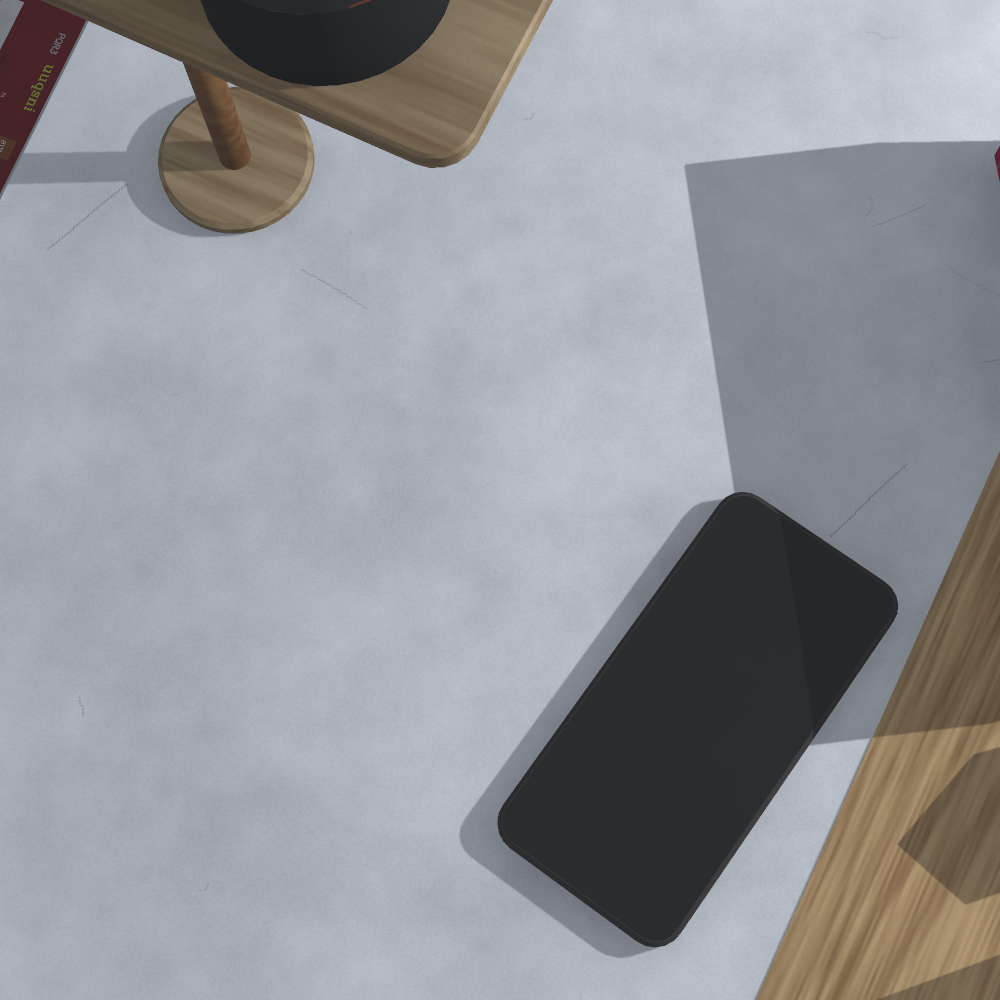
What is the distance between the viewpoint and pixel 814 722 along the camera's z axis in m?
0.66

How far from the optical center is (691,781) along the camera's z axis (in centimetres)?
65.8

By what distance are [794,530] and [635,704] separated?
3.48 inches

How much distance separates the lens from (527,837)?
654 millimetres

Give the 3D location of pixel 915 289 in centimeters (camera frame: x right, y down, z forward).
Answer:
(16.2, -8.2, 71.4)

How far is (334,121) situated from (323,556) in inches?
8.24

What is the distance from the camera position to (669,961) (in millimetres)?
650

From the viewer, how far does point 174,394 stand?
0.71 m

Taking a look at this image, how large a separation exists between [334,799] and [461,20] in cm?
28.6

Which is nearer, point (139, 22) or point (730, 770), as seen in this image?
point (139, 22)

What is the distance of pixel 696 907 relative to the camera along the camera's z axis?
0.65m

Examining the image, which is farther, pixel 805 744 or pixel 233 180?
pixel 233 180

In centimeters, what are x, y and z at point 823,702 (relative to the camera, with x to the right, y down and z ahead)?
(11.7, 7.3, 66.4)

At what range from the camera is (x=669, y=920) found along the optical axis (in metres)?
0.65

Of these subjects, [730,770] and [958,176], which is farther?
[958,176]

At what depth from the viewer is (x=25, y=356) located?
0.71 metres

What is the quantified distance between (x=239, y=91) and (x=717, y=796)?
0.33m

